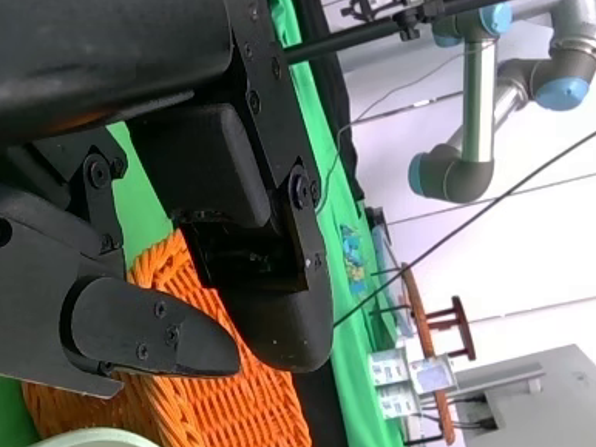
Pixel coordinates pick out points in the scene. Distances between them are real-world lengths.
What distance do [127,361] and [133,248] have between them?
31.1 centimetres

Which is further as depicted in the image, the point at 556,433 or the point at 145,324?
the point at 556,433

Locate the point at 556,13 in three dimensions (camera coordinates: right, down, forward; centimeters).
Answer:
(67.4, -55.2, 164.7)

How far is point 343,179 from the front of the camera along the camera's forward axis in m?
1.084

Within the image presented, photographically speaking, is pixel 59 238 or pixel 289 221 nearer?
pixel 59 238

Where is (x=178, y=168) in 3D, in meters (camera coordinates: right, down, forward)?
(-0.023, -0.011, 0.116)

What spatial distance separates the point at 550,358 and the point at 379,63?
988 mm

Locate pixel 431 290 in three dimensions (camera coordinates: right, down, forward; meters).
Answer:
(0.471, 0.241, 2.200)

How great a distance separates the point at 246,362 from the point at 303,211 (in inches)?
11.77

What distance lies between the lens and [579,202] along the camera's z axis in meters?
2.104

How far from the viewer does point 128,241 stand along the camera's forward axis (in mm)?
417

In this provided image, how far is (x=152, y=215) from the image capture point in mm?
471

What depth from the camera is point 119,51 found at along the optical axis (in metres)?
0.078

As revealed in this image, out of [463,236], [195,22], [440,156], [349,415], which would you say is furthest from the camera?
[463,236]

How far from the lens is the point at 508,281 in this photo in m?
2.159

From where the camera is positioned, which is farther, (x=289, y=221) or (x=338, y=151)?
(x=338, y=151)

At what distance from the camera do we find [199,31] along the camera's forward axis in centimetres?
9.4

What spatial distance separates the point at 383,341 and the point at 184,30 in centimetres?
113.9

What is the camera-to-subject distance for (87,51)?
0.238 ft

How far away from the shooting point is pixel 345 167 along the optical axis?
1.262 m

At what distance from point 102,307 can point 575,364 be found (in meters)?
1.671

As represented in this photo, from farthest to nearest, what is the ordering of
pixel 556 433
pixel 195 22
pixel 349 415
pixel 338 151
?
pixel 556 433 → pixel 338 151 → pixel 349 415 → pixel 195 22

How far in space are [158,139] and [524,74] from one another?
1759mm
